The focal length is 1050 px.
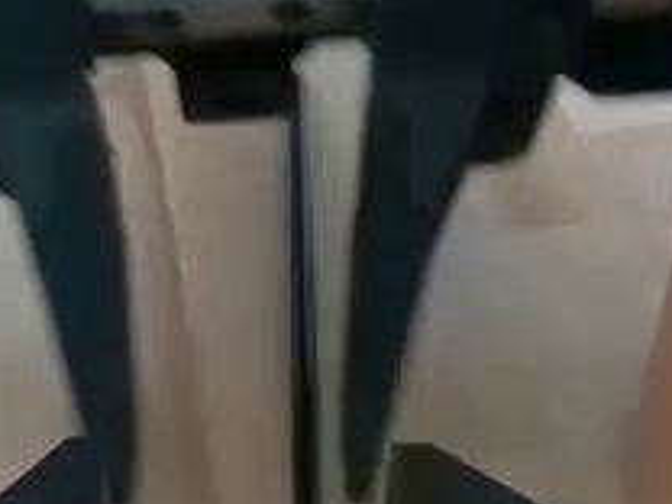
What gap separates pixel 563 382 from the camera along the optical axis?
0.651 feet

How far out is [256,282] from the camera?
21.7 cm

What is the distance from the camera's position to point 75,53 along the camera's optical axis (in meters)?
0.144

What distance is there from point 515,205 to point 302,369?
6.3 cm

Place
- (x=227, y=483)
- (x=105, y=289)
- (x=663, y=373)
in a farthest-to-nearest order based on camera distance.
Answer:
(x=227, y=483) > (x=663, y=373) > (x=105, y=289)

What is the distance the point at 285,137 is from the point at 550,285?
0.072 m

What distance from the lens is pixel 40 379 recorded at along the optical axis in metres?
0.197

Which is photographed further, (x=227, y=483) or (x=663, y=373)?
(x=227, y=483)

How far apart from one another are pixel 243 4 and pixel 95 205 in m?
0.045

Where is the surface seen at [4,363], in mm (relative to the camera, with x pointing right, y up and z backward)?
(-66, -22, -201)

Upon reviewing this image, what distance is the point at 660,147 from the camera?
9.70 inches

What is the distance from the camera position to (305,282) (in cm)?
21.6

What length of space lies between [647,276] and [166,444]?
0.330 ft

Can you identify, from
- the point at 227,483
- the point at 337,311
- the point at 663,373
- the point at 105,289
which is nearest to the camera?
the point at 105,289

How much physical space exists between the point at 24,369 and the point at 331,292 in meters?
0.063

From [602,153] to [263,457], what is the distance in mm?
108

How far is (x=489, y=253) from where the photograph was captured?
0.730 ft

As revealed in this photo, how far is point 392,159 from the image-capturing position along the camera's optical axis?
145 millimetres

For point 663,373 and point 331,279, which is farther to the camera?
point 331,279

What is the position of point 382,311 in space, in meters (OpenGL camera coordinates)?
(0.005, -0.008, -0.139)

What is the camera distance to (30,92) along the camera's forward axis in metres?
0.144

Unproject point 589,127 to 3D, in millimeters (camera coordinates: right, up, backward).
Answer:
(55, 27, -252)

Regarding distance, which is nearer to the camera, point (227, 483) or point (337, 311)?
point (227, 483)
